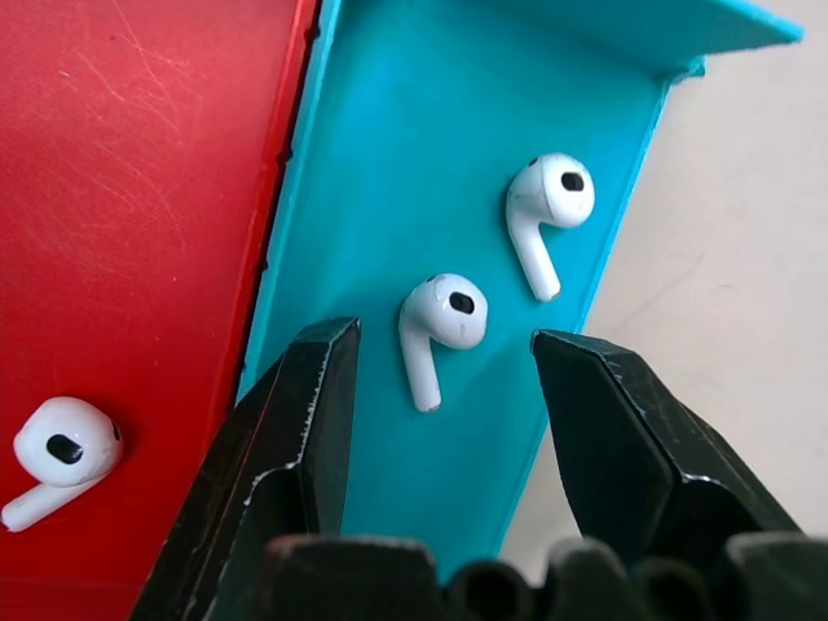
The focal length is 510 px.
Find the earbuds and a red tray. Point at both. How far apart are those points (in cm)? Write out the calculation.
Earbuds: pixel (440, 325), depth ≈ 9.8 cm
Red tray: pixel (131, 194), depth ≈ 9.1 cm
Offset across the image ≈ 6.1 cm
Depth offset = 9.8 − 9.1 = 0.7 cm
Total distance = √(offset across the image² + depth offset²) = √(6.1² + 0.7²) = 6.1 cm
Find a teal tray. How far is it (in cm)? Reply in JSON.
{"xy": [427, 155], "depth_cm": 10.0}
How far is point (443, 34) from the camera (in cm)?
9.5
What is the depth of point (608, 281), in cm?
11.4
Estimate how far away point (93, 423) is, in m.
0.09
